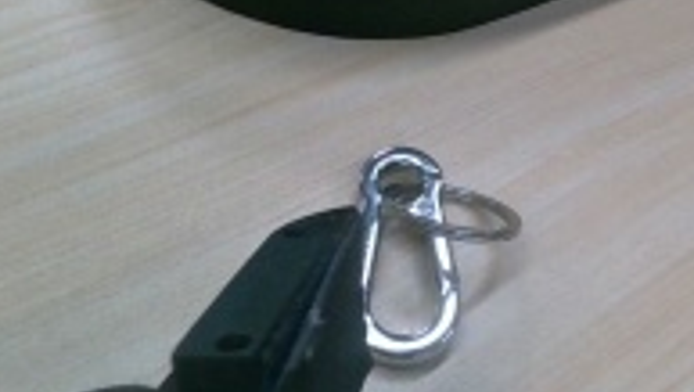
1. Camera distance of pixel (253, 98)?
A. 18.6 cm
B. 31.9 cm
A
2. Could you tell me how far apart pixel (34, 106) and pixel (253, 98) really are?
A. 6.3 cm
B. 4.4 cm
B
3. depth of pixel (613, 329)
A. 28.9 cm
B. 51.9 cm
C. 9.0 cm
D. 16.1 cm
D
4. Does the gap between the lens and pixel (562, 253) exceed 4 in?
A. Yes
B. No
A
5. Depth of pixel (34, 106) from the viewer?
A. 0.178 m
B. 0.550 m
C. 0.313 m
A
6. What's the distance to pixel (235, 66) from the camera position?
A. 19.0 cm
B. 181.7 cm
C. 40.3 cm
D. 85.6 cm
A
